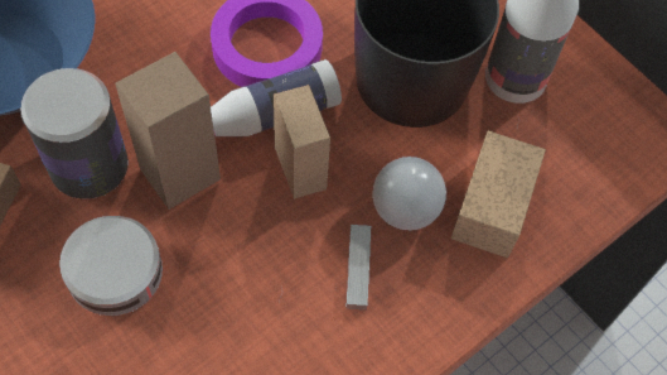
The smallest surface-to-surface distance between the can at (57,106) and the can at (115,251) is 0.035 meters.
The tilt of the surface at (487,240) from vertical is 0 deg.
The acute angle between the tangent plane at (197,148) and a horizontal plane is 90 deg.
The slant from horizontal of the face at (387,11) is 85 deg.
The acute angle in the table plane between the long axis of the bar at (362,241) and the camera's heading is 1 deg.
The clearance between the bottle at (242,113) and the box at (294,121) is 0.013 meters.
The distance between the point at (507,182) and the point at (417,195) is 0.087 meters.
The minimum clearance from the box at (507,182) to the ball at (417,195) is 0.016 meters.
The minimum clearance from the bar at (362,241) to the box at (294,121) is 0.048 meters.
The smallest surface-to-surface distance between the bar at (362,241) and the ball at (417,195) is 0.013 meters.
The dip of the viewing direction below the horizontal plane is 61 deg.
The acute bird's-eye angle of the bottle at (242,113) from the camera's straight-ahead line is 62 deg.
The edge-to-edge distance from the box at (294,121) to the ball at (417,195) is 0.044 meters.
